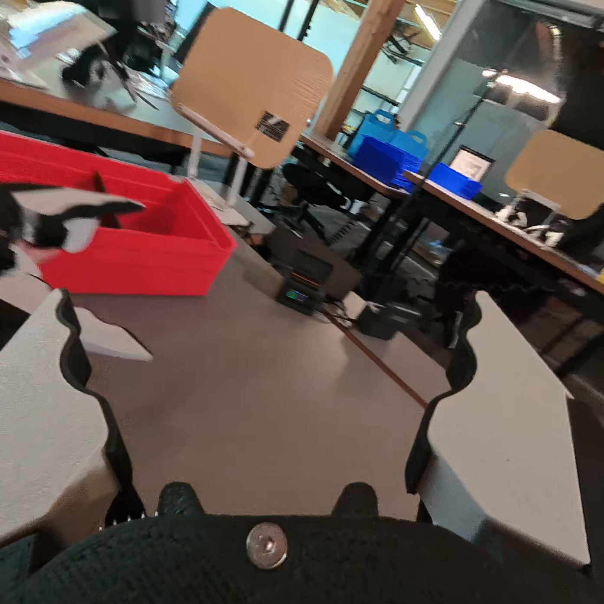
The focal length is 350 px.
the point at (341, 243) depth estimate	327.2 centimeters
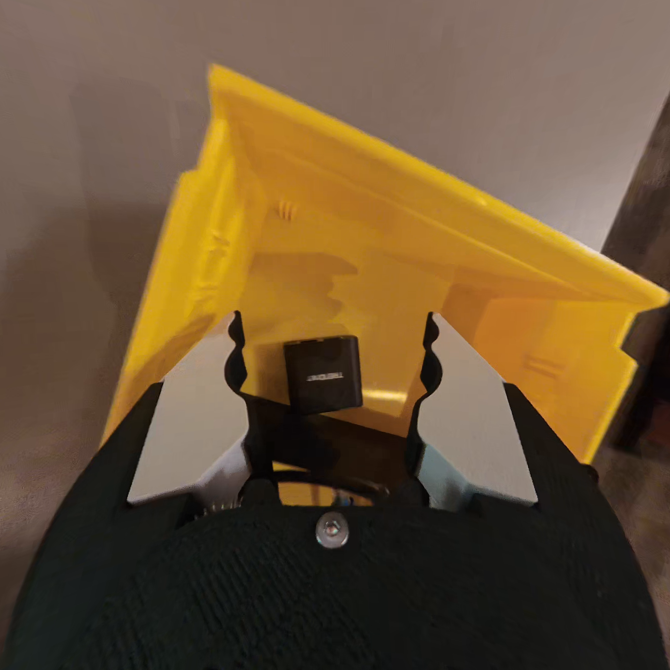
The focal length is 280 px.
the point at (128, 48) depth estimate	16.7 centimeters
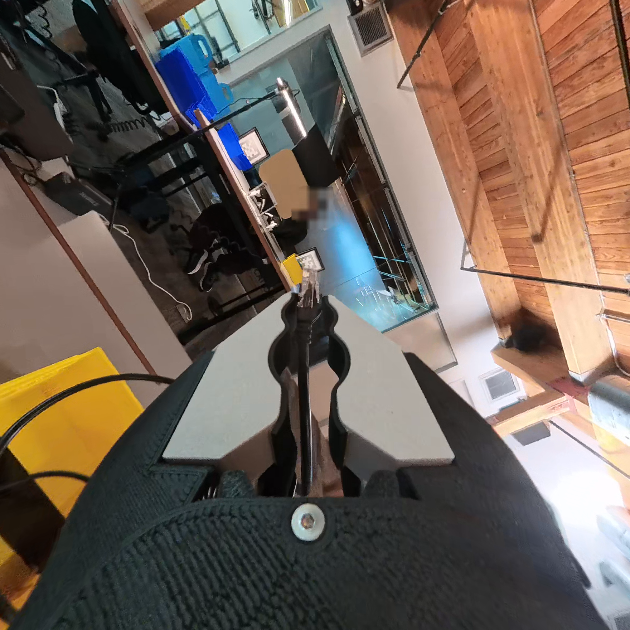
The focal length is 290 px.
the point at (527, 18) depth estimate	232.9 centimeters
